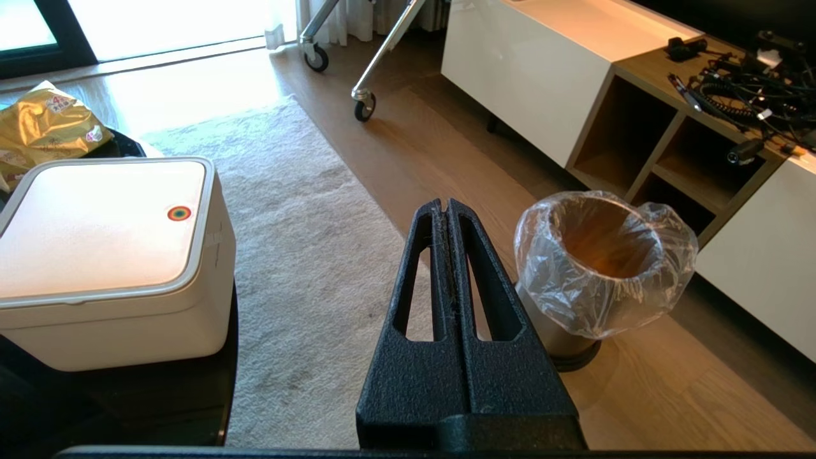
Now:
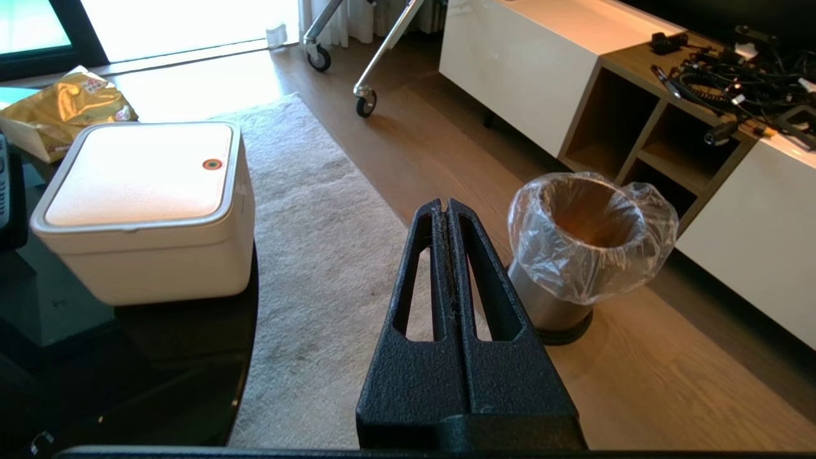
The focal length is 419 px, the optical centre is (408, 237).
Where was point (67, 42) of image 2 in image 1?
[53, 40]
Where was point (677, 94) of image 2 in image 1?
[697, 107]
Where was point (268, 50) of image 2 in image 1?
[265, 49]
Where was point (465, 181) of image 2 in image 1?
[468, 190]
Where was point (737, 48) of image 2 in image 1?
[759, 55]
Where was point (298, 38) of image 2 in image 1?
[295, 37]
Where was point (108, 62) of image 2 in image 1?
[96, 62]
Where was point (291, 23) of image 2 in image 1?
[288, 22]
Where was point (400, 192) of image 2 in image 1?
[399, 202]
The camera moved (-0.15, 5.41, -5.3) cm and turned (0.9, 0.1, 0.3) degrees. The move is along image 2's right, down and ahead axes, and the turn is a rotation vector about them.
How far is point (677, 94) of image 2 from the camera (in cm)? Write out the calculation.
In image 1: (697, 107)
Lens distortion: small
Corrected for the turn = (697, 107) rotated by (-0.9, -0.1, -0.3) degrees = (694, 113)
Shift in y = 113 - 94 = 19 px
Pixels from centre = 113 - 237 = -124 px
Depth = (focal length * move down - pixels from centre * move ahead) / shift = (419 * 5.41 - (-124) * (-5.3)) / 19 = (2266.79 - 657.2) / 19 = 1609.59 / 19 = 84.7 cm
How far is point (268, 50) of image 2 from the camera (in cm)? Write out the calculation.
In image 1: (265, 49)
Lens distortion: small
Corrected for the turn = (265, 49) rotated by (-0.9, -0.1, -0.3) degrees = (264, 57)
Shift in y = 57 - 50 = 7 px, too small to triangulate
Depth by eye: about 179.5 cm
